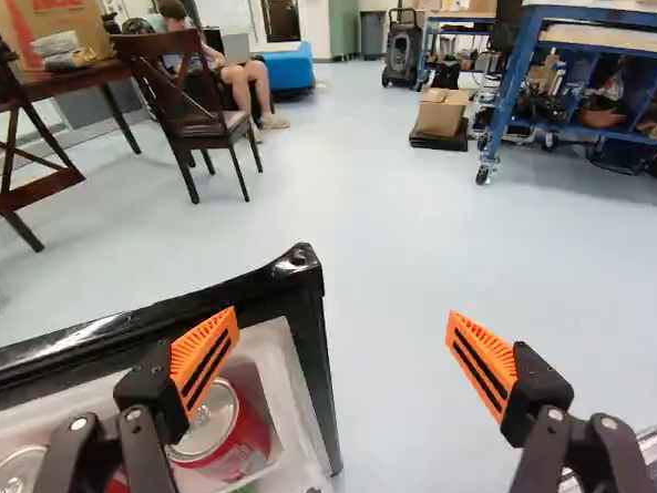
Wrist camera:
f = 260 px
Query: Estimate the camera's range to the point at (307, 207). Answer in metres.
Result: 1.729 m.
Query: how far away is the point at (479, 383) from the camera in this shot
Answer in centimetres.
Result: 13.3 cm.
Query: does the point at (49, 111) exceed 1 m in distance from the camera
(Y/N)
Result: Y.
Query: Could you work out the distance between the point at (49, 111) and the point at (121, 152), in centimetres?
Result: 79.3 cm.
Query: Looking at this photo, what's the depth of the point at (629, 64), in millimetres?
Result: 1526 mm.
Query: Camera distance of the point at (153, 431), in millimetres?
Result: 97 mm.
